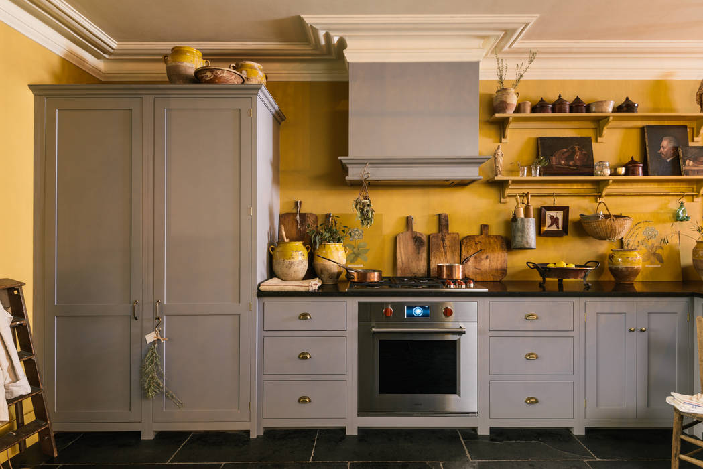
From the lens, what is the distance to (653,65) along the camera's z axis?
323cm

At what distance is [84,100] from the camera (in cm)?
258

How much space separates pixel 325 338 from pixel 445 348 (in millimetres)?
749

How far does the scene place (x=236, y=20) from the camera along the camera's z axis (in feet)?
9.11

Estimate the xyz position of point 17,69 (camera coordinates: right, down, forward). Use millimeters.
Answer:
(-1961, -969, 2496)

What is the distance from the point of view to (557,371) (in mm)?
2646

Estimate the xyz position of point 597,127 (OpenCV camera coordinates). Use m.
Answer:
(1.89, -0.82, 3.27)

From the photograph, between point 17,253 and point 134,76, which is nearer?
point 17,253

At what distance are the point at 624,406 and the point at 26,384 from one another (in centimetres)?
341

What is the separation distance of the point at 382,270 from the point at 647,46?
99.4 inches

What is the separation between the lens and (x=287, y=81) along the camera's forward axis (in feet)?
10.9

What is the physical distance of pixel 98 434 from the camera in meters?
2.66

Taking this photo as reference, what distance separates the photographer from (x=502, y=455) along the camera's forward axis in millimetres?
2432

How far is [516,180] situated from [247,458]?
2.58 meters

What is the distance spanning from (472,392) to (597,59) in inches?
104

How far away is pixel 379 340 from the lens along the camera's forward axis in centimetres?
265

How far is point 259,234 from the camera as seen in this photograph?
8.72ft

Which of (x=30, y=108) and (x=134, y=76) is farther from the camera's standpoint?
(x=134, y=76)

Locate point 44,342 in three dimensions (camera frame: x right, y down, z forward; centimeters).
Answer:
(-186, 65, 258)

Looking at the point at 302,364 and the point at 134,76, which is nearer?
the point at 302,364

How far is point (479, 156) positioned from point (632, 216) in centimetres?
142
